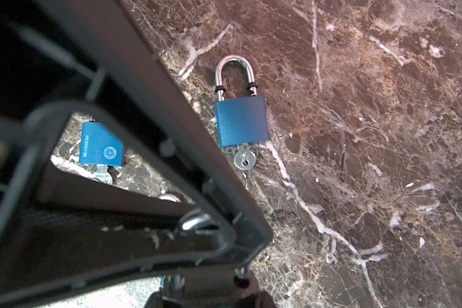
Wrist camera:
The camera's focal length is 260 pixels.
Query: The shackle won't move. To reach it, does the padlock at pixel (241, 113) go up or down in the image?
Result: up
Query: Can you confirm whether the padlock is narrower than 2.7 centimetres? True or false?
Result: False.
